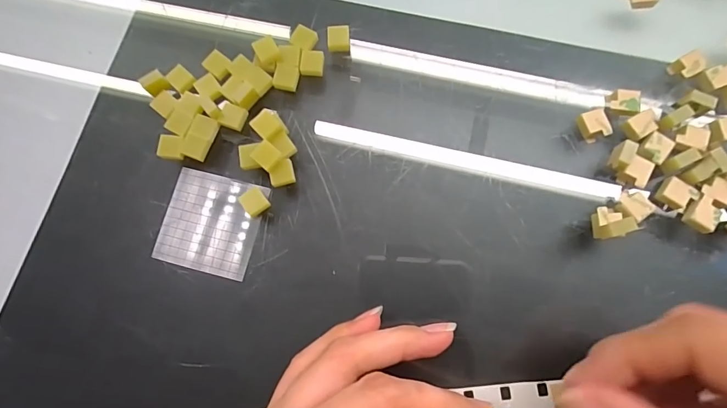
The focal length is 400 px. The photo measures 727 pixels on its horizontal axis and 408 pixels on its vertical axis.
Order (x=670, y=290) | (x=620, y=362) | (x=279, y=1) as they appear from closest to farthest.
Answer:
1. (x=620, y=362)
2. (x=670, y=290)
3. (x=279, y=1)

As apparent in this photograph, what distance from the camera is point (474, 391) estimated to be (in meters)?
0.160

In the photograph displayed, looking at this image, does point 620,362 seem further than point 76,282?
No

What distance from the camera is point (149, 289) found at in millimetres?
374

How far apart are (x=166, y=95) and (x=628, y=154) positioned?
207 mm

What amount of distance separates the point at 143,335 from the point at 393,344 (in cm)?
30.8

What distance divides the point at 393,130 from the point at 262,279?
550mm

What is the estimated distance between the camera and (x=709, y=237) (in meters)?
0.177

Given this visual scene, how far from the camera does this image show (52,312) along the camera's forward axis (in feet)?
0.898

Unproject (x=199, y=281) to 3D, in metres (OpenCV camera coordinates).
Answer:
(-0.179, 0.084, 0.435)

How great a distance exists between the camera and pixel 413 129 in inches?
37.24

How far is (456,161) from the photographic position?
2.240 feet

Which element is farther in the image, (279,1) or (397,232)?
(279,1)

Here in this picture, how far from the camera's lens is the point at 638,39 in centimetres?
19.8

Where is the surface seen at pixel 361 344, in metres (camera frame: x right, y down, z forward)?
(-0.001, 0.051, 0.145)

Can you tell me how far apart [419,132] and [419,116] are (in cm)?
3.7

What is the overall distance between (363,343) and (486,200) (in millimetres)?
549

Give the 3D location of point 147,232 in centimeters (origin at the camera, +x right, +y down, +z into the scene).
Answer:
(-20.5, 2.7, 37.9)

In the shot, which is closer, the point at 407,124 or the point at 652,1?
the point at 652,1

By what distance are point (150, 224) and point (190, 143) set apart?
0.787 ft

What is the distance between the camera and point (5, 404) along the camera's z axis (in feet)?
0.789

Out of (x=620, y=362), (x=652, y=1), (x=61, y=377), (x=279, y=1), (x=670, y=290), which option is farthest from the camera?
(x=279, y=1)

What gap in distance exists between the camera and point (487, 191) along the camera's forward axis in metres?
0.652
